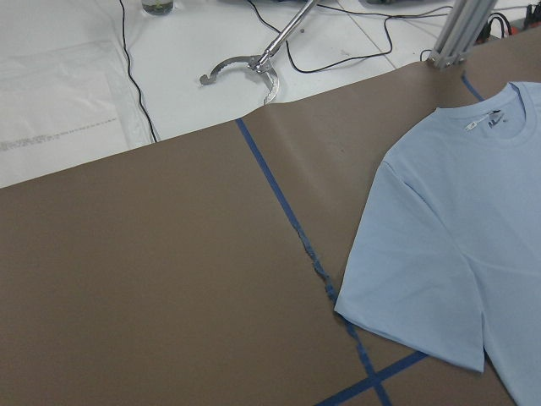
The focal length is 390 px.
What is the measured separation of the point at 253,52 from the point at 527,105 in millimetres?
528

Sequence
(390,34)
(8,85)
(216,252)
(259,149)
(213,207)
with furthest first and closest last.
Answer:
(390,34) > (8,85) > (259,149) > (213,207) > (216,252)

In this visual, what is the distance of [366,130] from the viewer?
1.999 feet

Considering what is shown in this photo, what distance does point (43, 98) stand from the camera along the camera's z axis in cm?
73.4

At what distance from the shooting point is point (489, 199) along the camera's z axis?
560 millimetres

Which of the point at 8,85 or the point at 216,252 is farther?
the point at 8,85

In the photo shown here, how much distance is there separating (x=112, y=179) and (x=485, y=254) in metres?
0.506

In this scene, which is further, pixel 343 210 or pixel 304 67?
pixel 304 67

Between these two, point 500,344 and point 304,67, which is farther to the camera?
point 304,67

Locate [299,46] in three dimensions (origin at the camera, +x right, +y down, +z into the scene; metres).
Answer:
(0.063, -0.348, 0.861)

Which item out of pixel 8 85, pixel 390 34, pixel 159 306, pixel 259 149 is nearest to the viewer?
pixel 159 306

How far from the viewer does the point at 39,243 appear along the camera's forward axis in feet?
1.576

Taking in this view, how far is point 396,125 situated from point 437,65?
6.26 inches

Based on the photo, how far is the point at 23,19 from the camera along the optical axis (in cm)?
84.0

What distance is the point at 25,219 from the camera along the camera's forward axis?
0.495m

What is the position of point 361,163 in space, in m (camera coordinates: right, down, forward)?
(0.133, -0.061, 0.577)

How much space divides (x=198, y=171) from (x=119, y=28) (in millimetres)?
498

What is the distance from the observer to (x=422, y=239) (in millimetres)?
520

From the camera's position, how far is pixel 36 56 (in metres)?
0.788

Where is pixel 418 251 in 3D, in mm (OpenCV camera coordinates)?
(192, 60, 511)

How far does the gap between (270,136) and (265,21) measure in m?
0.436

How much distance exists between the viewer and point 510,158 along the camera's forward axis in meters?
0.600

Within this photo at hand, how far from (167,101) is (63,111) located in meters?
0.188
